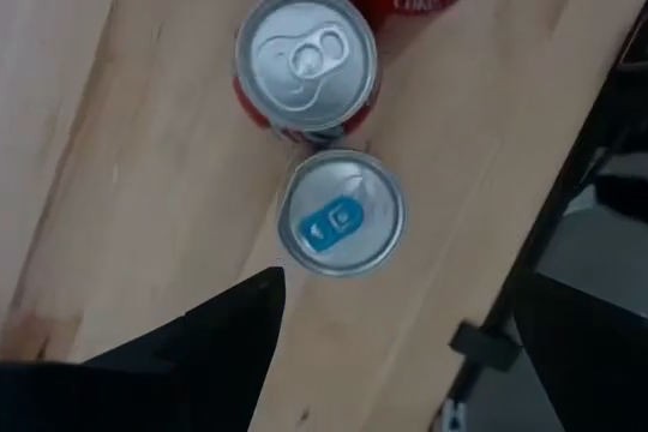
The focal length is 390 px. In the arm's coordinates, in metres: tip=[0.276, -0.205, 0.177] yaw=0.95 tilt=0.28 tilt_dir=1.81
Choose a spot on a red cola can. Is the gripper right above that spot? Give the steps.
Red cola can: at (305, 63)
Going straight down, the gripper lands at: (334, 211)
Offset right in the image ≈ -0.023 m
Offset up in the image ≈ 0.073 m
Image right, in the arm's axes = (cos(yaw), sin(yaw)) = (cos(0.95), sin(0.95)) = (0.582, 0.813)
Image up, in the arm's axes = (-sin(yaw), cos(yaw)) = (-0.813, 0.582)
Move = offset right · image right + offset up · image up = -0.023 · (0.582, 0.813) + 0.073 · (-0.813, 0.582) = (-0.073, 0.024) m
New position = tip + move = (0.276, -0.205) + (-0.073, 0.024) = (0.203, -0.181) m
Length of the move = √((-0.073)² + 0.024²) = 0.077 m
Lined up (within 0.02 m)? 0.077 ≥ 0.02, so no
